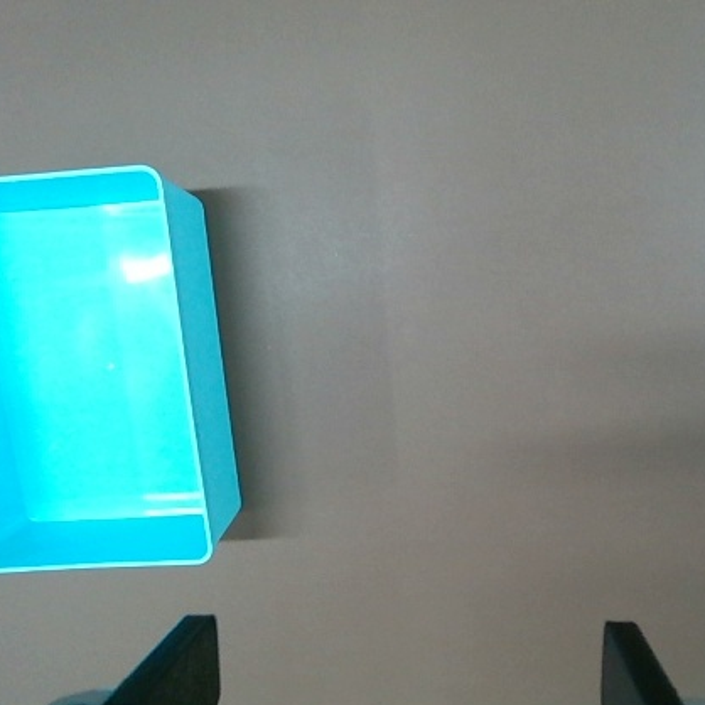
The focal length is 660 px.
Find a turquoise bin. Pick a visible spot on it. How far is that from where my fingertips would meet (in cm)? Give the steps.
Where the fingertips would meet: pixel (411, 659), depth ≈ 16.4 cm
Turquoise bin: pixel (69, 412), depth ≈ 63.3 cm
Ahead = object depth − fingertip depth = 63.3 − 16.4 = 46.9 cm
Right of the fingertips ≈ -36.2 cm
Down from the fingertips ≈ -6.2 cm
Total distance = √(ahead² + right² + down²) = √(46.9² + (-36.2)² + (-6.2)²) = 59.6 cm
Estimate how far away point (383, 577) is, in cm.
65.3
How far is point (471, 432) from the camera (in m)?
0.622
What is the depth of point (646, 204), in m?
0.578
